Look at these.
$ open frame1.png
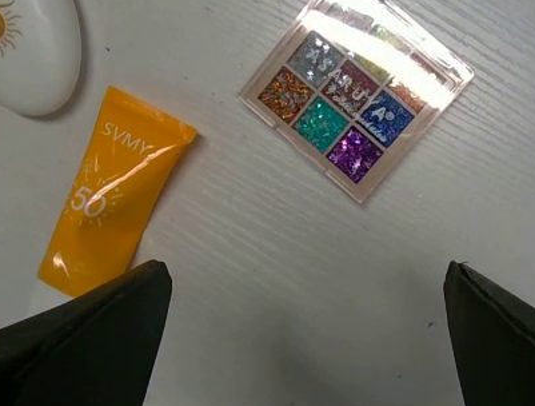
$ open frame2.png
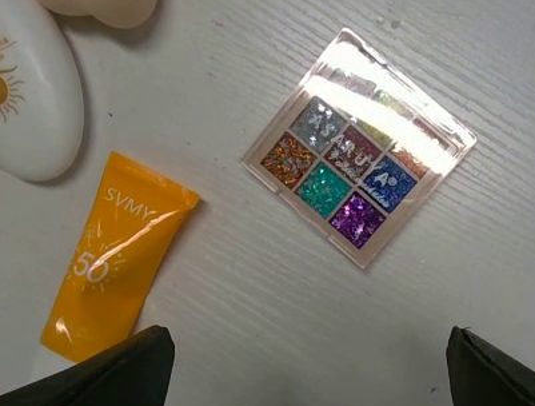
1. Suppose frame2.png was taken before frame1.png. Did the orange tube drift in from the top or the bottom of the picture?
The bottom
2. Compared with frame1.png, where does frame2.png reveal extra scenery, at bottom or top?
Top
